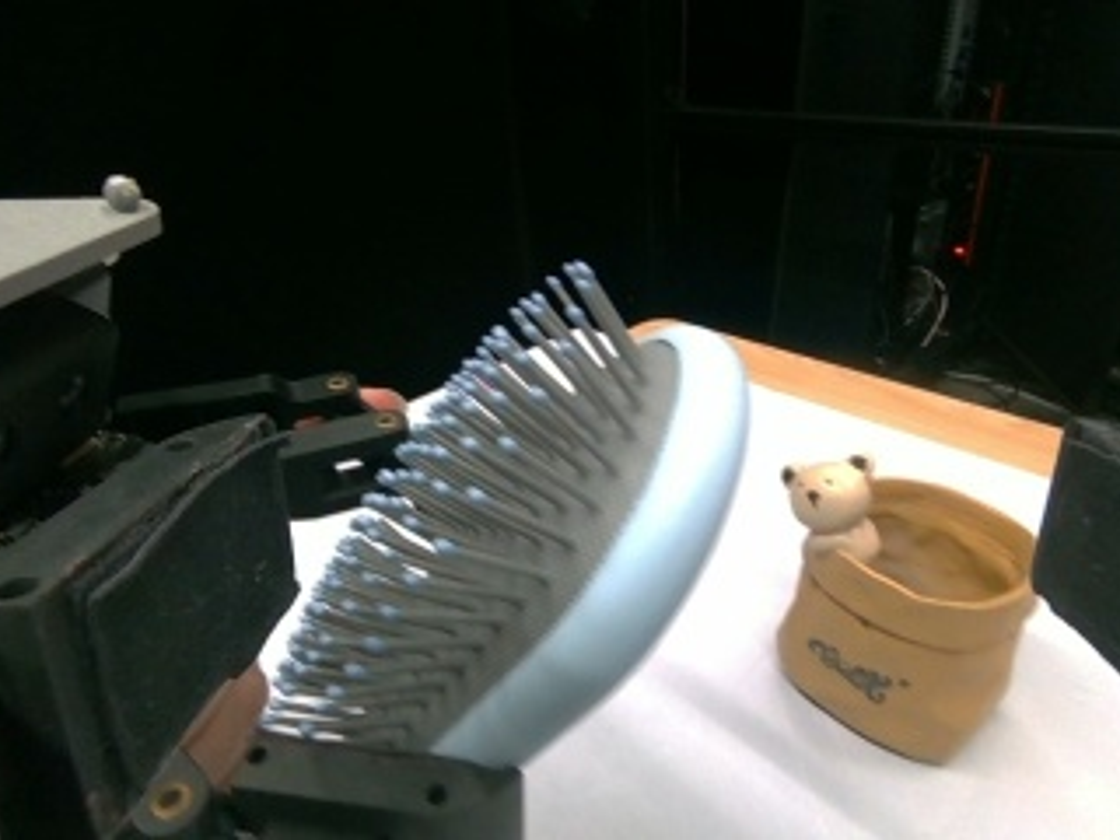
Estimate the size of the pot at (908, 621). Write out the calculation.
Actual size ≈ 9.6 cm
Opposite edges: (843, 724), (929, 484)
Size in pixels = √((929 - 843)² + (724 - 484)²) = 255 px
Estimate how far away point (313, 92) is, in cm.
106.8
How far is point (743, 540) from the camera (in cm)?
38.9
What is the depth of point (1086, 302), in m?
1.514
